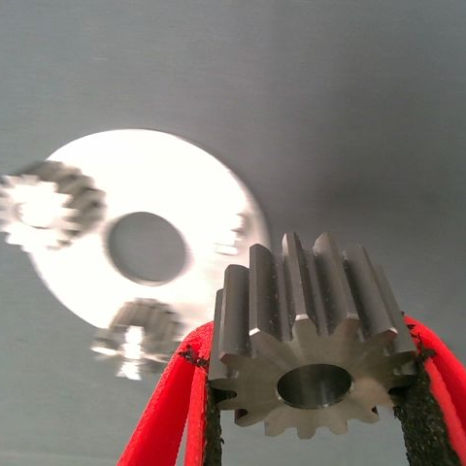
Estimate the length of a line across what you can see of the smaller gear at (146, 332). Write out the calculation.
True size: about 3.9 cm
Edges: (120, 359), (170, 310)
Apparent size = sqrt((170 - 120)^2 + (359 - 310)^2) = 70 px
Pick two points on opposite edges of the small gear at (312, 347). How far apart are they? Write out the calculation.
True size: about 4.5 cm
Edges: (310, 437), (315, 242)
Apparent size = sqrt((315 - 310)^2 + (437 - 242)^2) = 195 px
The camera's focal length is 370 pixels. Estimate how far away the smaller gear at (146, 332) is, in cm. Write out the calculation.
Distance = focal length * true size / apparent size = 370 * 3.9 / 70 = 20.6 cm
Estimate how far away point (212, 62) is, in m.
0.174
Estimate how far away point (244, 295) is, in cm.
8.0
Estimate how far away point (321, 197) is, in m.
0.205
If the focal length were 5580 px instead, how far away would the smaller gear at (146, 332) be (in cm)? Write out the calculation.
Distance = focal length * true size / apparent size = 5580 * 3.9 / 70 = 310.9 cm
